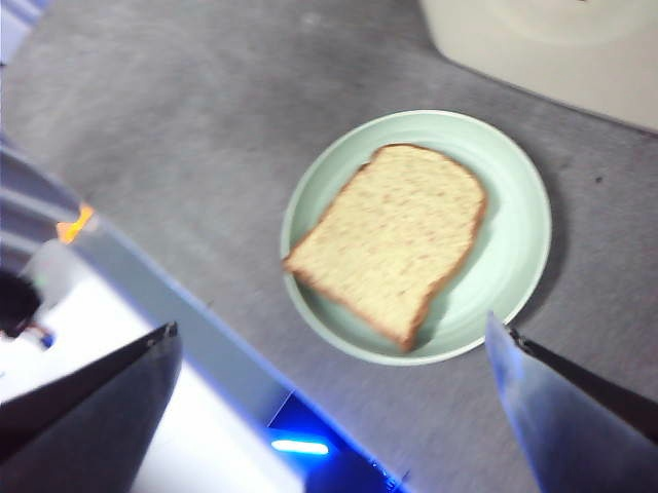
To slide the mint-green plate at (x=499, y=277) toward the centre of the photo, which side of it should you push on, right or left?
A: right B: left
A
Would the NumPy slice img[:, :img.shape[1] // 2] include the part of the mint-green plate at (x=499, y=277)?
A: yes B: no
B
